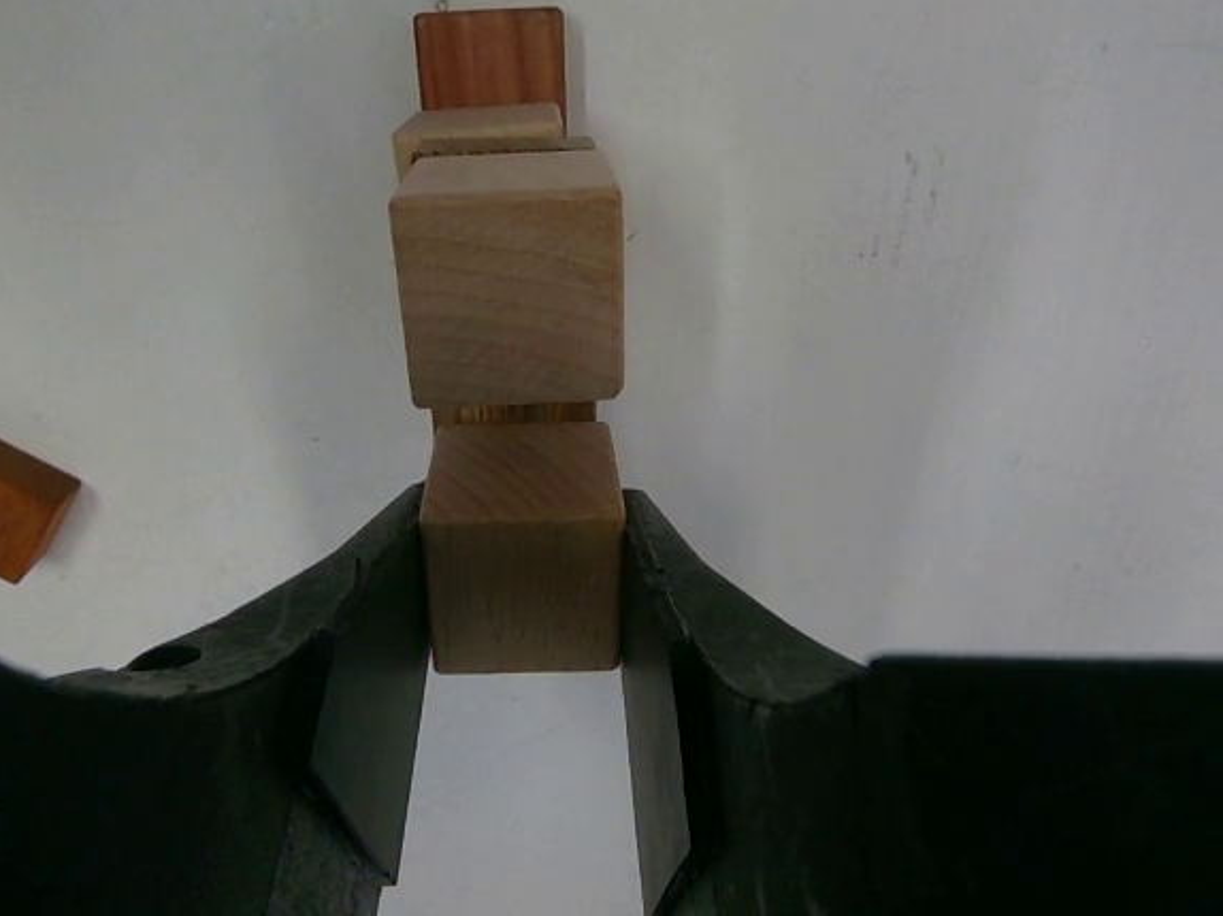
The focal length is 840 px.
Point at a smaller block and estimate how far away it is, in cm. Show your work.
Pixel: (478, 128)
Endpoints: (394, 149), (559, 113)
Size in pixels = sqrt((559 - 394)**2 + (149 - 113)**2) = 169 px
Actual size ~ 3.0 cm
Depth = focal length * actual size / size in pixels = 840 * 3.0 / 169 = 14.9 cm
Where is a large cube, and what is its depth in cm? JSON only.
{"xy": [506, 277], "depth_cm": 10.9}
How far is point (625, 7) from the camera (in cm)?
17.6
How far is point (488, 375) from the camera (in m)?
0.115
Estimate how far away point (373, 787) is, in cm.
9.7
